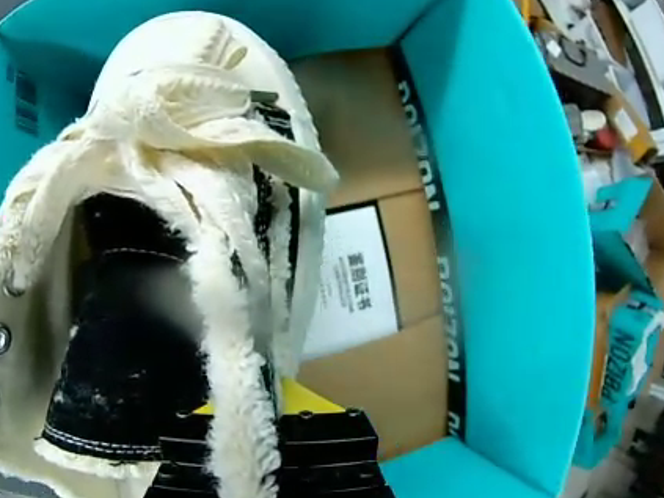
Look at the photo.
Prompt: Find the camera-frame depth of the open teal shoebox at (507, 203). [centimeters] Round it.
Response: 20cm

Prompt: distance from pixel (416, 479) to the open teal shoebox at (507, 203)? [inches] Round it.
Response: 10in

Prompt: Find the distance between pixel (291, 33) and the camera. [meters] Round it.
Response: 0.21m

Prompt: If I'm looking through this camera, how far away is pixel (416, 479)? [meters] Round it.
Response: 0.24m

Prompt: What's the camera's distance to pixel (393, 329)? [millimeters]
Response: 279mm

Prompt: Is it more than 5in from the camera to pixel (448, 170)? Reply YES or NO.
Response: YES

